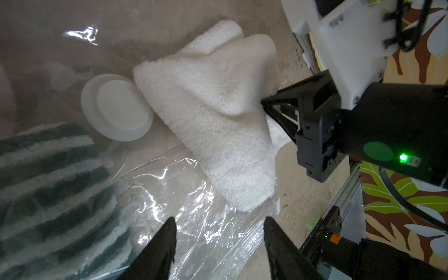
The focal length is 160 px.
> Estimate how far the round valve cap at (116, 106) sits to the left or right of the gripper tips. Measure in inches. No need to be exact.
left 3 inches
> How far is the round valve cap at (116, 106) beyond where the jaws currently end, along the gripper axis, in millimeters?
56 millimeters
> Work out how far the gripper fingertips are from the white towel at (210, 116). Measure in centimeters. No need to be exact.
9 centimeters
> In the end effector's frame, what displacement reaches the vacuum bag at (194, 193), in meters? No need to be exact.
left 0.03 meters / down 0.06 meters / forward 0.08 meters
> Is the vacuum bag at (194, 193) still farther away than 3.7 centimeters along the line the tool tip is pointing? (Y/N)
Y
